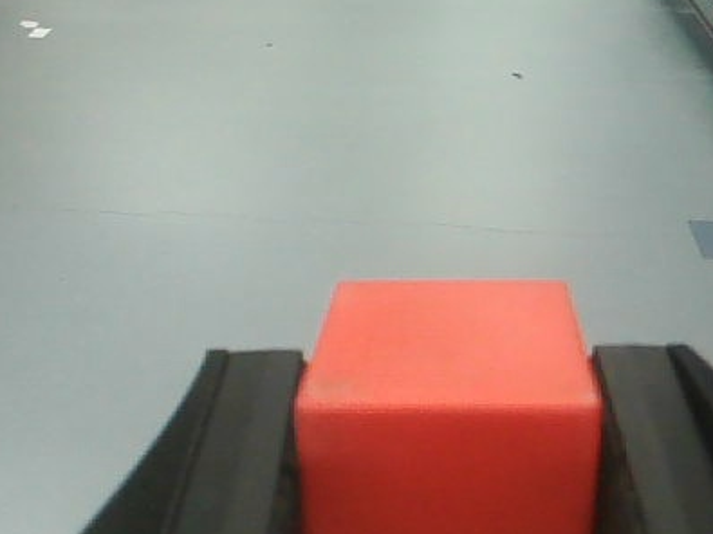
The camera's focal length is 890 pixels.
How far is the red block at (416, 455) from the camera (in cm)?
9.6
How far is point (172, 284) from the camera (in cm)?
165.8
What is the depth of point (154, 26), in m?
2.665
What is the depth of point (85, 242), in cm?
176.1
